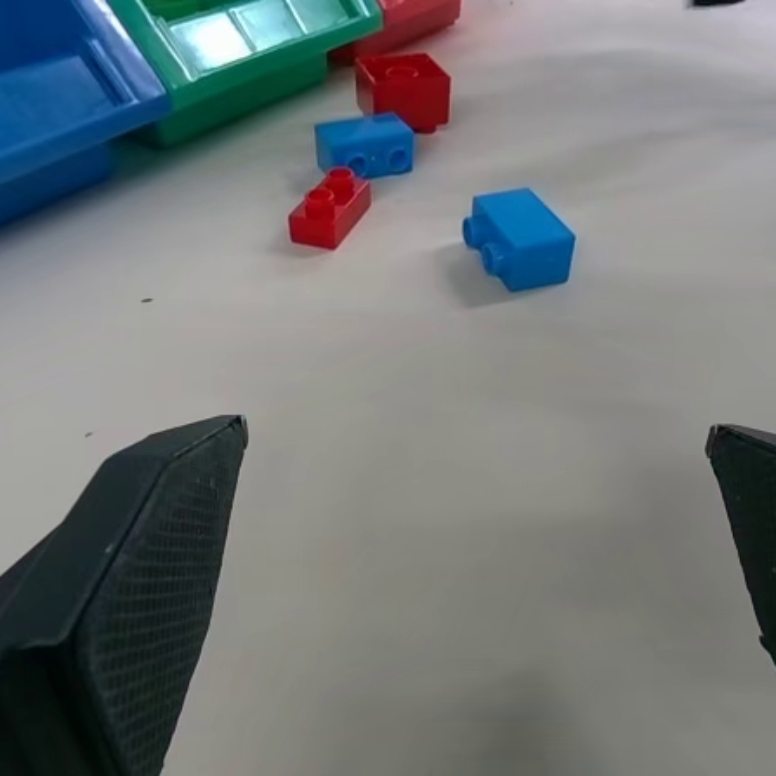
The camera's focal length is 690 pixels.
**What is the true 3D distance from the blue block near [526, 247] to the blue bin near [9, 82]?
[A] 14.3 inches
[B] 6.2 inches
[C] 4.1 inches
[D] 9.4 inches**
[B] 6.2 inches

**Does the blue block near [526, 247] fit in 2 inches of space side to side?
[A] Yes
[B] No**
[A] Yes

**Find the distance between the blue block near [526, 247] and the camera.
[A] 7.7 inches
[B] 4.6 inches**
[A] 7.7 inches

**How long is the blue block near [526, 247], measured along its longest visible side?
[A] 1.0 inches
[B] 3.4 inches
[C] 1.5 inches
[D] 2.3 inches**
[C] 1.5 inches

